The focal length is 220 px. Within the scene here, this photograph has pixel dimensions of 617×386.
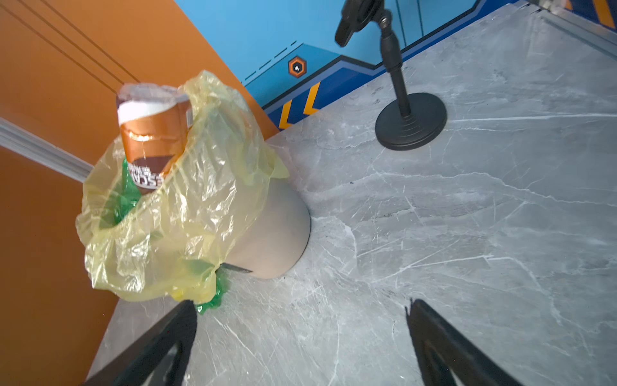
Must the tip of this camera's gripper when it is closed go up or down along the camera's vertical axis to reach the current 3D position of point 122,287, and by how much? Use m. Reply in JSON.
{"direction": "down", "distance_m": 0.032}

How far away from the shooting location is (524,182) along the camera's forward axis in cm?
25.9

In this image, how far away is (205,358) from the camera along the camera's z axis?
0.378 metres

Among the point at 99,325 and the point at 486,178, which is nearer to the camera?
the point at 486,178

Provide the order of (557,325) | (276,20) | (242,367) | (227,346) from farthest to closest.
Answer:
(276,20)
(227,346)
(242,367)
(557,325)

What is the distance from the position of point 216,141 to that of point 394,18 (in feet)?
1.493

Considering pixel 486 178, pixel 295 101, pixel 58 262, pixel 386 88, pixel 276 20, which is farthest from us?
pixel 58 262

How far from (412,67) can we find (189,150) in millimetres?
471

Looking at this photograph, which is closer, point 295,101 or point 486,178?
point 486,178

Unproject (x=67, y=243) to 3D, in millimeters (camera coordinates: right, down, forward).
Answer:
(-685, 157, 637)

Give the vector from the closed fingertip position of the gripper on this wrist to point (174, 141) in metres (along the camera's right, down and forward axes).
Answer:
(-0.111, -0.088, 0.100)

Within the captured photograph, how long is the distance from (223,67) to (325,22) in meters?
0.243

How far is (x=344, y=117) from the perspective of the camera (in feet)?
1.627

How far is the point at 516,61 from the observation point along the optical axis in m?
0.338

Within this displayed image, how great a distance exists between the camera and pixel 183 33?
44.8cm

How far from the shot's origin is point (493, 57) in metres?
0.365

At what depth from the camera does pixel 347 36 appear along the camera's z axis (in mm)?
287

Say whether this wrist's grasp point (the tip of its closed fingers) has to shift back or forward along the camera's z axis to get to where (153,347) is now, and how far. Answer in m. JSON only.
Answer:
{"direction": "back", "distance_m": 0.025}

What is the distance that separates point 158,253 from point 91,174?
19.5 cm

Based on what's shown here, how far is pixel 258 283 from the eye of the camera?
39.6cm

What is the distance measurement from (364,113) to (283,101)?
0.710ft

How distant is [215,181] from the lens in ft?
0.631

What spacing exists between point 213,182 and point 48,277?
2.477 feet

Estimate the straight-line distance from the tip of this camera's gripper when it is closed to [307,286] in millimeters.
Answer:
267

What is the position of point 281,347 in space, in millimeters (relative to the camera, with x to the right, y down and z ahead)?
(-28, 220, 318)

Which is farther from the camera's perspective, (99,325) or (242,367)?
(99,325)

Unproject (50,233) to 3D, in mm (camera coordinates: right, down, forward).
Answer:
(-708, 124, 613)
